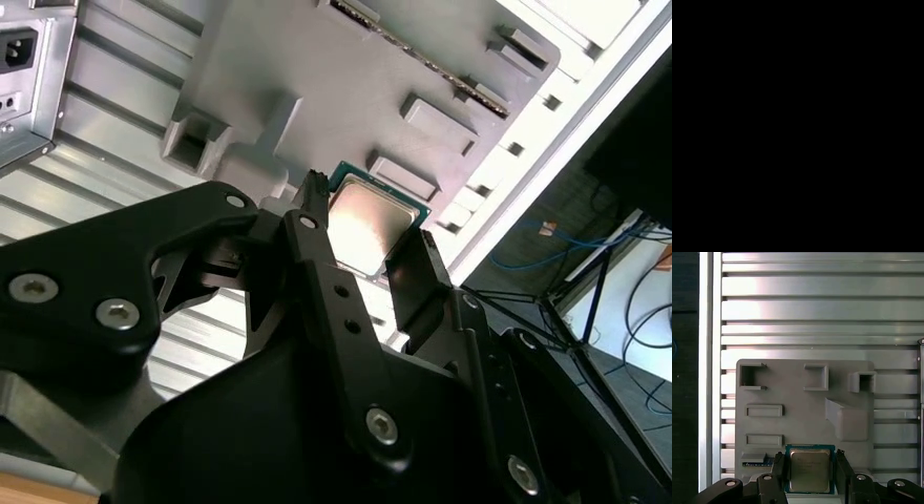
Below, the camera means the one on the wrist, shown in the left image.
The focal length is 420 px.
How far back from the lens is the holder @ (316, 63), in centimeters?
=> 28.0 centimeters
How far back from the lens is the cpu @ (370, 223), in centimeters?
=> 14.9 centimeters
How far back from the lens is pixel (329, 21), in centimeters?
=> 26.7 centimeters
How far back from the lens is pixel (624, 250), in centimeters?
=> 118.7 centimeters
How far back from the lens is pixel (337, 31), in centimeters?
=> 27.0 centimeters
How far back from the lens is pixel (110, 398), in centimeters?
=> 6.3 centimeters
